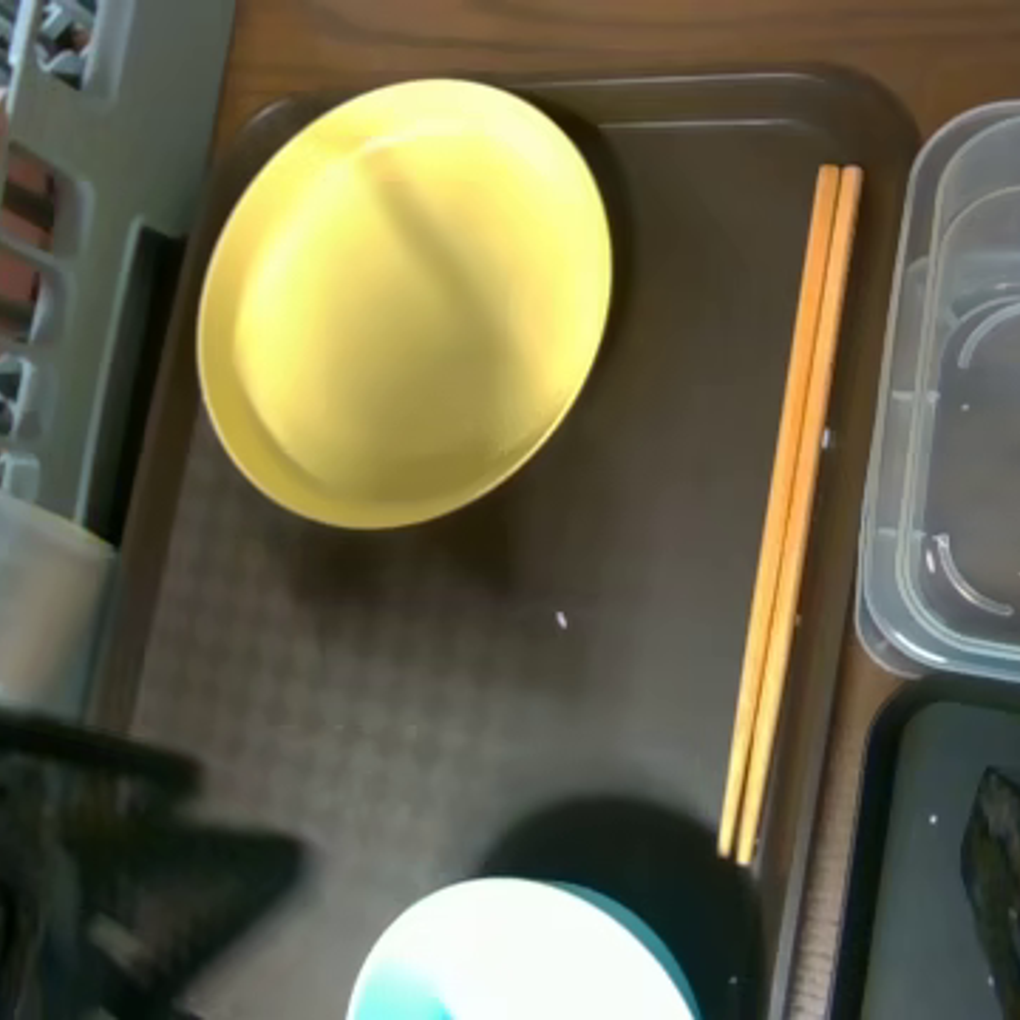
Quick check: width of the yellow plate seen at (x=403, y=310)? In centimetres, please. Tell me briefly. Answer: I'd put it at 18.5 cm.
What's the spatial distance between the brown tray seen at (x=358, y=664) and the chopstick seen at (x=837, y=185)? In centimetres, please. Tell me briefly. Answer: ~25.2 cm
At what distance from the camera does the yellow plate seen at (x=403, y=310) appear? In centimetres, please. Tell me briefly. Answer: Maybe 38.4 cm.
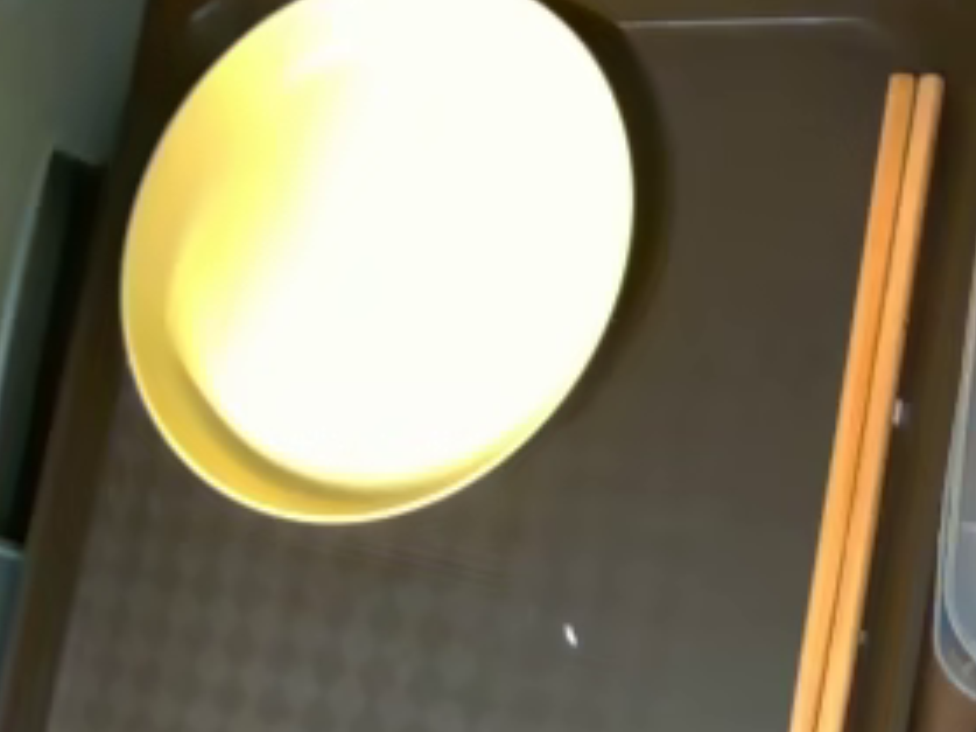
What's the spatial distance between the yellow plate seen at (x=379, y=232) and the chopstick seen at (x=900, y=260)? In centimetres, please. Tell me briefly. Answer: ~16.9 cm
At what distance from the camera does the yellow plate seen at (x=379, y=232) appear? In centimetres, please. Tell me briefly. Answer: Maybe 38.5 cm.
